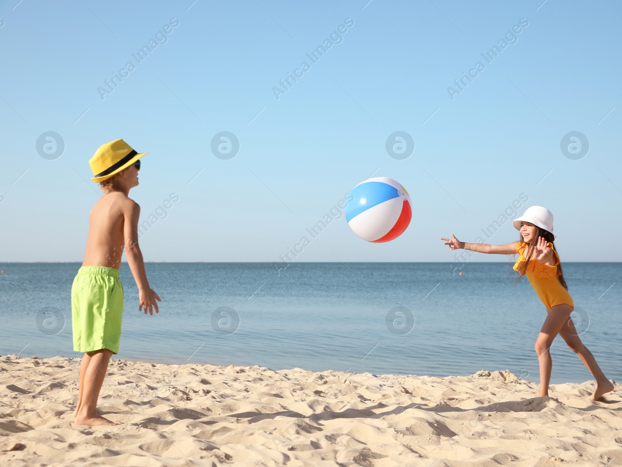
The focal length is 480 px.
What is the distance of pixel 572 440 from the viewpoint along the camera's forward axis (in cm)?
341

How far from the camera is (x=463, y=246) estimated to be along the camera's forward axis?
15.3 ft

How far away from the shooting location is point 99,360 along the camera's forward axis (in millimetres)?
3303

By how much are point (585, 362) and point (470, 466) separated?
2605 millimetres

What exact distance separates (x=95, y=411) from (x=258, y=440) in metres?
1.23

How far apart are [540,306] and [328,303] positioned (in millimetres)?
7764

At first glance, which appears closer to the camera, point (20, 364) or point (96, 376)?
point (96, 376)

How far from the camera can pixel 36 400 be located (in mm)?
4041

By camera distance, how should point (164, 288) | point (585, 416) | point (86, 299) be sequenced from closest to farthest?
point (86, 299) < point (585, 416) < point (164, 288)

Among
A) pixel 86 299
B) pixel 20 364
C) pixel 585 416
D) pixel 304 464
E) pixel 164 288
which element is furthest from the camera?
pixel 164 288

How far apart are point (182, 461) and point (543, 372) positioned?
3468 millimetres

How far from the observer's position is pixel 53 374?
5.31m

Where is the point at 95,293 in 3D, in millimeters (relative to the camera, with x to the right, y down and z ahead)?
(-1502, 419, 3329)

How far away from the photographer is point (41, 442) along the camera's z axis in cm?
298

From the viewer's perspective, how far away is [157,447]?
300 centimetres

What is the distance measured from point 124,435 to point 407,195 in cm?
360

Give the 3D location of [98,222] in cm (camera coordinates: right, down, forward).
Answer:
(-156, -8, 349)

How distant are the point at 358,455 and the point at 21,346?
7.68 meters

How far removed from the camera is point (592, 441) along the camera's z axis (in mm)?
3411

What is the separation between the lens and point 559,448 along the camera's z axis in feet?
10.6

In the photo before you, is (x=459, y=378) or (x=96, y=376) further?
(x=459, y=378)

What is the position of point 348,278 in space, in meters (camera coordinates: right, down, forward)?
(3.40, 4.03, 42.89)
